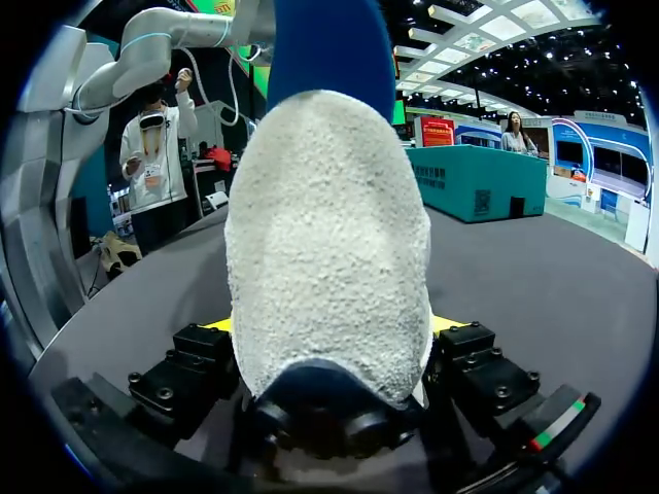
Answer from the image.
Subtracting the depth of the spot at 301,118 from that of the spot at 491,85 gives 170.3in.
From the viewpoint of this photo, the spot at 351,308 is 2.2in away.
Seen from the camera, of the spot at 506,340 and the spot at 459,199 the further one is the spot at 459,199.
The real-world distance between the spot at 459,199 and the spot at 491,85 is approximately 314.0in.
